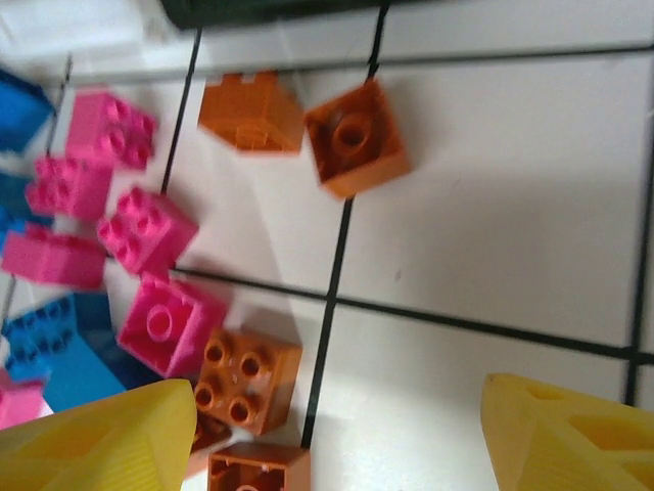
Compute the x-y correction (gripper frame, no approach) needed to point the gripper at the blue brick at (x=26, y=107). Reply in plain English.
The in-plane displacement from the gripper axis to the blue brick at (x=26, y=107) amounts to 179 millimetres left and 42 millimetres up.
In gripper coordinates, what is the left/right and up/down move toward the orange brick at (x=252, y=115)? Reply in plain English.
To line the gripper up with the orange brick at (x=252, y=115) in its own frame, it should move 30 millimetres left and 50 millimetres up.
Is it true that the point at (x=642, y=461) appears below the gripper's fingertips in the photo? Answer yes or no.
Yes.
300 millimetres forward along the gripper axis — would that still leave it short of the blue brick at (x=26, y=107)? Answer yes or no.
No
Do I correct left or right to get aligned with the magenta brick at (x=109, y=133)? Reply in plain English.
Left, I think.
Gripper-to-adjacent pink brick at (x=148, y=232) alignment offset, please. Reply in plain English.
79 millimetres left and 2 millimetres up, then it's aligned.
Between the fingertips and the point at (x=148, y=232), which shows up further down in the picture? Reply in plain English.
In the picture, the fingertips appear further down.
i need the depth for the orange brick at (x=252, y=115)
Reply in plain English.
150 millimetres, roughly.
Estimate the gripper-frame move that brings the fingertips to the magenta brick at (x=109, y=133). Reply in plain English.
The hand-frame displacement from the fingertips to the magenta brick at (x=109, y=133) is 102 millimetres left, 38 millimetres up and 121 millimetres forward.
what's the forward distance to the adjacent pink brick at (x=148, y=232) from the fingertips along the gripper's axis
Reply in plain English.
The adjacent pink brick at (x=148, y=232) is 89 millimetres ahead.
